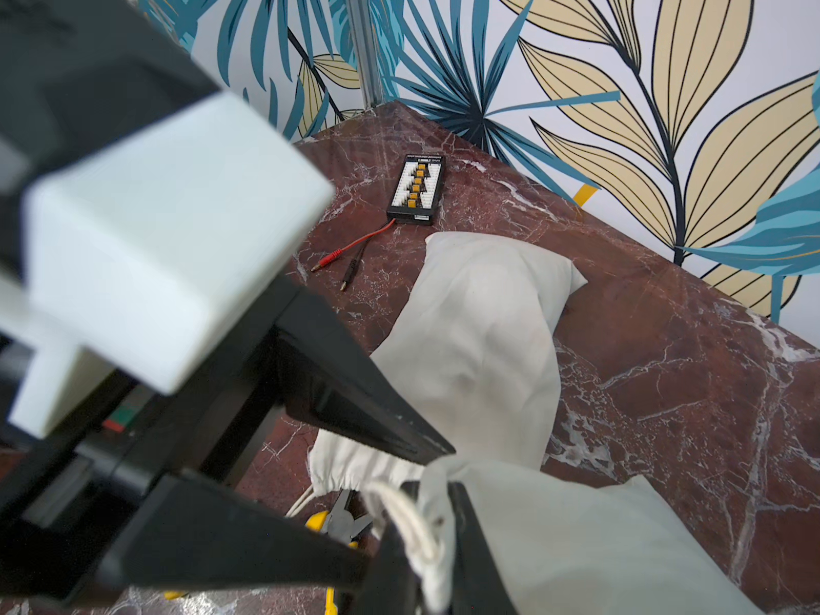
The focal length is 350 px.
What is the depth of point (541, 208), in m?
0.509
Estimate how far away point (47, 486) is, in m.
0.078
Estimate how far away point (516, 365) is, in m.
0.281
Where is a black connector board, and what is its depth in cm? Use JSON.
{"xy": [413, 208], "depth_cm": 49.7}
